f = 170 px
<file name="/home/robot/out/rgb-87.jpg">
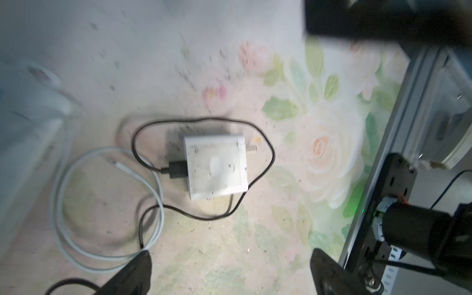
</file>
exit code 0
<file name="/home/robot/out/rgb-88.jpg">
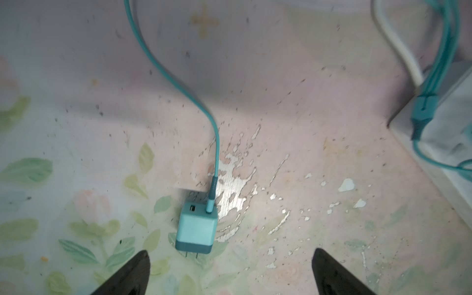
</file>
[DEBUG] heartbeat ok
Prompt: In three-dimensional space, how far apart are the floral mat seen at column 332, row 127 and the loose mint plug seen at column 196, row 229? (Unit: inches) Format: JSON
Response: {"answer_in": 7.0}

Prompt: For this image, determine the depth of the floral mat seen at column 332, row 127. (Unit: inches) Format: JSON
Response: {"answer_in": 7.1}

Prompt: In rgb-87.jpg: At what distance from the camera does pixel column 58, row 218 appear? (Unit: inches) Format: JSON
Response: {"answer_in": 5.4}

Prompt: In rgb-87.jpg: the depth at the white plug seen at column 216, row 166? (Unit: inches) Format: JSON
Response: {"answer_in": 5.8}

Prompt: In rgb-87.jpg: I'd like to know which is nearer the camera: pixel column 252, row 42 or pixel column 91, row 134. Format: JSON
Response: {"answer": "pixel column 91, row 134"}

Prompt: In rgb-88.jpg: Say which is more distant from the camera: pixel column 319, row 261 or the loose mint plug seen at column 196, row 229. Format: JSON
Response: {"answer": "loose mint plug seen at column 196, row 229"}

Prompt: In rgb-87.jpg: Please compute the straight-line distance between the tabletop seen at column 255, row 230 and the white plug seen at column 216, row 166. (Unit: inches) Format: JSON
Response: {"answer_in": 3.9}

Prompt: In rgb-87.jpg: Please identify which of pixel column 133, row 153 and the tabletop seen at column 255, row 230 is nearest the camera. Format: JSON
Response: {"answer": "pixel column 133, row 153"}

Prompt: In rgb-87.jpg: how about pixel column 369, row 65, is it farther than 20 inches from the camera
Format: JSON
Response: {"answer": false}

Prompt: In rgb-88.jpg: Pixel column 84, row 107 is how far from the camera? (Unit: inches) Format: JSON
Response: {"answer_in": 6.1}

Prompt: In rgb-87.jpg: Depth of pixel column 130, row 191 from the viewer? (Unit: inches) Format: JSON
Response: {"answer_in": 6.0}

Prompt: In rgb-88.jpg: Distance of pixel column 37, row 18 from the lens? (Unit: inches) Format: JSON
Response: {"answer_in": 5.2}

